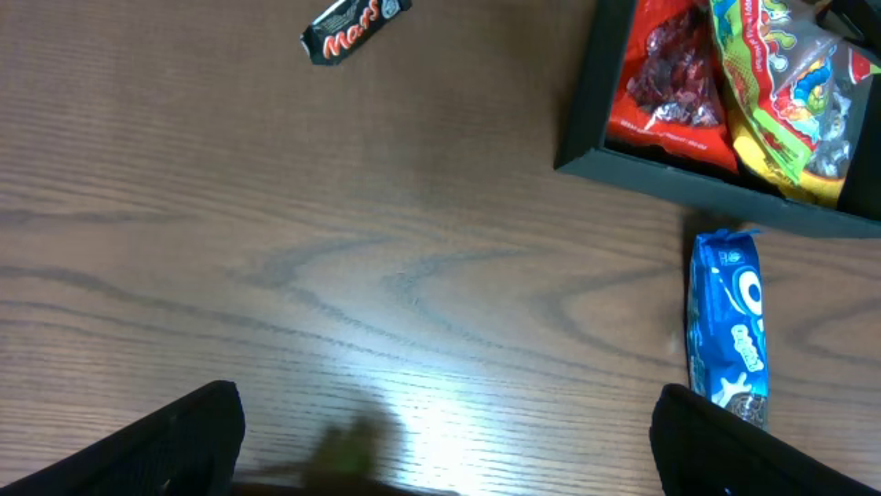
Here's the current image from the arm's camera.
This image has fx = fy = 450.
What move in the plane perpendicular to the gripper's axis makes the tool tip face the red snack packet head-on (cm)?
14.7 to the right / 2.3 up
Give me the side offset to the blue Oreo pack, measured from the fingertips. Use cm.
19.1 to the right
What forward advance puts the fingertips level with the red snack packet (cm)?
22.9
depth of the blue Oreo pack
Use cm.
29.9
